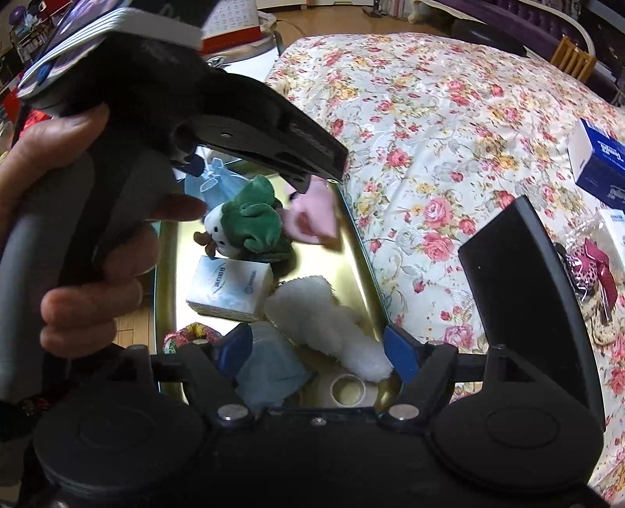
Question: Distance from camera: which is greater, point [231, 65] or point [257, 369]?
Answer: point [231, 65]

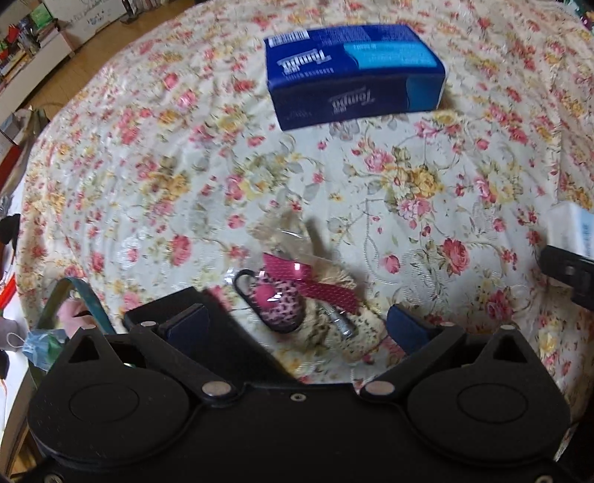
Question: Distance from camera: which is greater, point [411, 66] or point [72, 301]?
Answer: point [72, 301]

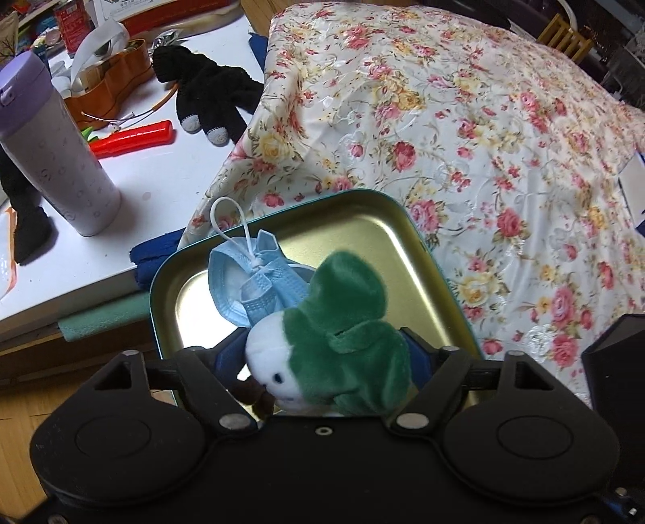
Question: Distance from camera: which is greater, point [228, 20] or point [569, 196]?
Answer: point [228, 20]

